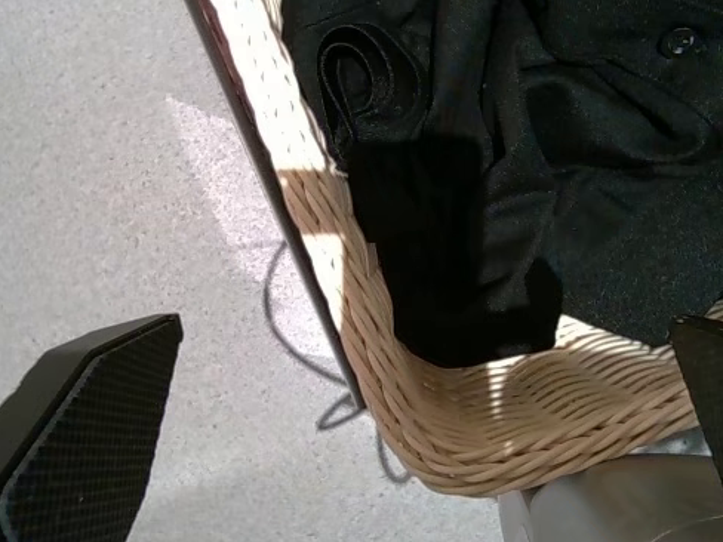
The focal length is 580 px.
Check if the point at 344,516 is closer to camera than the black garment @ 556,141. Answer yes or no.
No.

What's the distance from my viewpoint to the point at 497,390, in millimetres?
228 mm.

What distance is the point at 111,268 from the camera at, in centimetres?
64.3 cm.

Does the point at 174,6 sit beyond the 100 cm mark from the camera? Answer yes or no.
No.

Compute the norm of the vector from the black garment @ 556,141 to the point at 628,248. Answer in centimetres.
5.7 cm.

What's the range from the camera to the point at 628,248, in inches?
9.1 in.

